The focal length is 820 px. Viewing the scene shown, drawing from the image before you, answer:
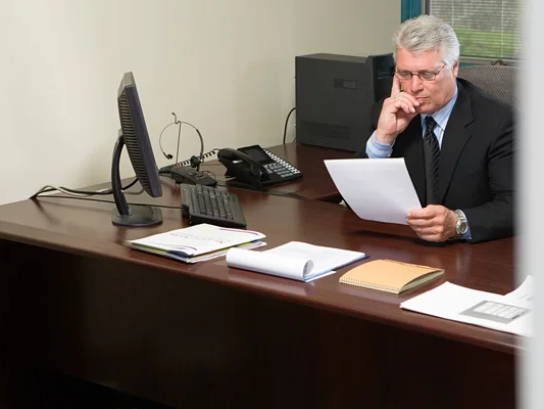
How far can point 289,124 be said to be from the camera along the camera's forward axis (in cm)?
348

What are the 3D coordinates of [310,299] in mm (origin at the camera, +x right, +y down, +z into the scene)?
(71, 172, 1490)

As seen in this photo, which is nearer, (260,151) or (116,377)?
(116,377)

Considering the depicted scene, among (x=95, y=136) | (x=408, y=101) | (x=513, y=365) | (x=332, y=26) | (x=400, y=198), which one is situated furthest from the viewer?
(x=332, y=26)

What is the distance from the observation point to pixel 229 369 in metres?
2.07

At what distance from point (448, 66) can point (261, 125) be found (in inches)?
50.1

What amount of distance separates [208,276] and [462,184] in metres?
0.87

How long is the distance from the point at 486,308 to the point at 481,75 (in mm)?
1235

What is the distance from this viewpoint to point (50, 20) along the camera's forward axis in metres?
2.52

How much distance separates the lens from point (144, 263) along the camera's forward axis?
1764 millimetres

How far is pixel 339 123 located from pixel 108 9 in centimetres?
97

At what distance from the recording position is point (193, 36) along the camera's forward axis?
299 cm

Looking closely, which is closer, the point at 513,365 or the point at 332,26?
the point at 513,365

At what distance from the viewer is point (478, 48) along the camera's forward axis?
4068mm

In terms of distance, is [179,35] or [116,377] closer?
[116,377]

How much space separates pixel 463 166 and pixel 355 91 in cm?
94

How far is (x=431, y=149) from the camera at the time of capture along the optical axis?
225 cm

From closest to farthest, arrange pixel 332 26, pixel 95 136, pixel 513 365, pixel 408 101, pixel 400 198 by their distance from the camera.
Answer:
pixel 513 365, pixel 400 198, pixel 408 101, pixel 95 136, pixel 332 26

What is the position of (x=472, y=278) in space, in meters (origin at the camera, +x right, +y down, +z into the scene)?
(0.39, 0.15, 1.60)

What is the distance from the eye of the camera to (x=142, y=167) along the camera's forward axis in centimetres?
198

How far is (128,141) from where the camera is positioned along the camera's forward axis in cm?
203

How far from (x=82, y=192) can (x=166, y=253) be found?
740 millimetres

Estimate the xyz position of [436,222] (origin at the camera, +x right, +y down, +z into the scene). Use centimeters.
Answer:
(36, 4, 181)
